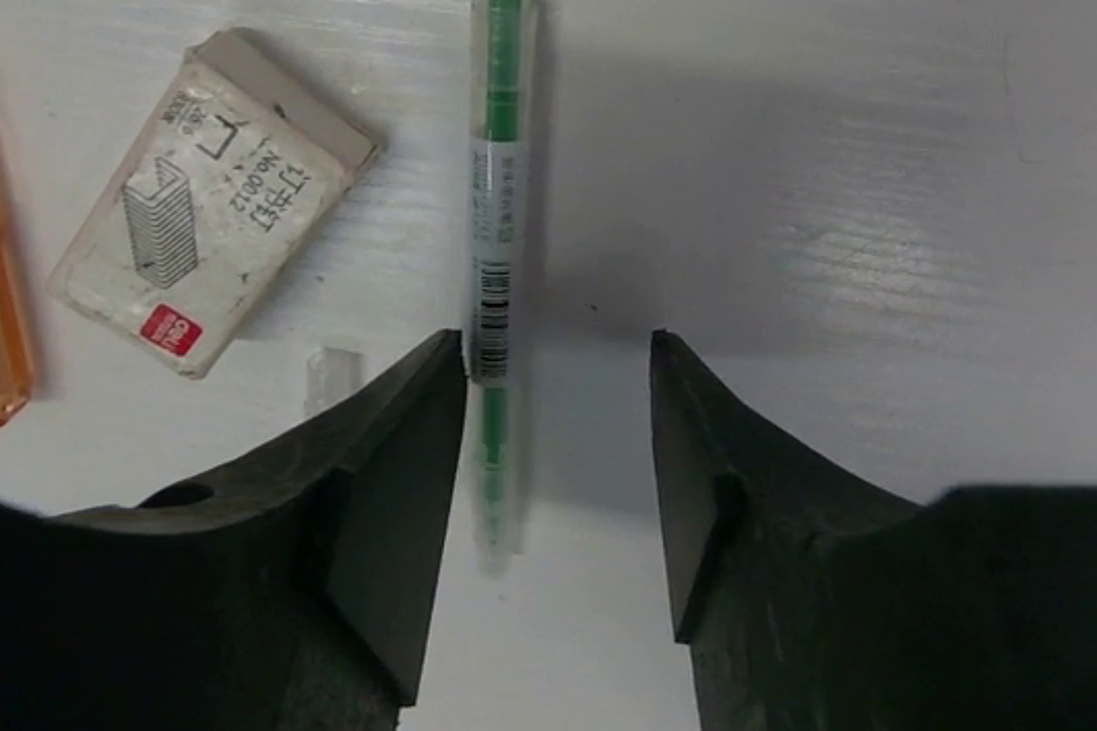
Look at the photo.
I'd like to know the width of the white eraser. Give it in cm. approx. 2.9 cm
please estimate depth for the green pen
Give it in cm. approx. 13.5 cm
